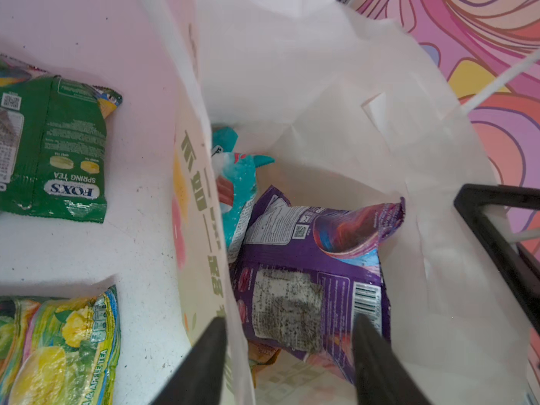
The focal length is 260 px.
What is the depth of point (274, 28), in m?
0.14
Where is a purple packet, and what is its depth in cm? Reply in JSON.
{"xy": [307, 275], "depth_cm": 17.3}
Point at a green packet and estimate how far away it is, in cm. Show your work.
Location: (24, 122)
Opposite edges: (7, 211), (49, 73)
Size in pixels = √((49 - 7)² + (211 - 73)²) = 144 px
Physical size ≈ 13.3 cm
Distance from the camera = focal length · physical size / size in pixels = 260 · 13.3 / 144 = 24.0 cm
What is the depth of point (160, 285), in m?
0.29
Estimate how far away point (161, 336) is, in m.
0.28
